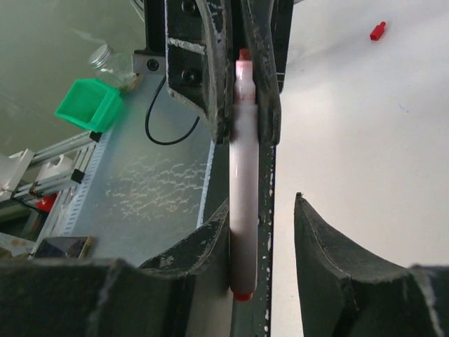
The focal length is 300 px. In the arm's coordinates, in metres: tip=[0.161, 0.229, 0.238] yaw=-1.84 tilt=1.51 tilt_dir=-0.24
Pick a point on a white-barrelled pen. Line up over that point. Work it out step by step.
White-barrelled pen: at (244, 145)
Going straight down, the gripper lands at: (362, 295)
Offset right in the image ≈ 0.021 m (as if seen from straight overhead; perspective puts the point's pixel left of the landing spot)
Offset up in the image ≈ -0.014 m (as if seen from straight overhead; perspective puts the point's pixel above the landing spot)
Image right, in the arm's axes = (cos(yaw), sin(yaw)) = (cos(-1.84), sin(-1.84)) = (-0.266, -0.964)
Image up, in the arm's axes = (-sin(yaw), cos(yaw)) = (0.964, -0.266)
Move = offset right × image right + offset up × image up = 0.021 × (-0.266, -0.964) + (-0.014) × (0.964, -0.266) = (-0.019, -0.017) m
New position = tip + move = (0.161, 0.229) + (-0.019, -0.017) = (0.142, 0.212) m
Distance to move = √((-0.019)² + (-0.017)²) = 0.025 m
Lined up already (within 0.02 m)? 0.025 ≥ 0.02, so no
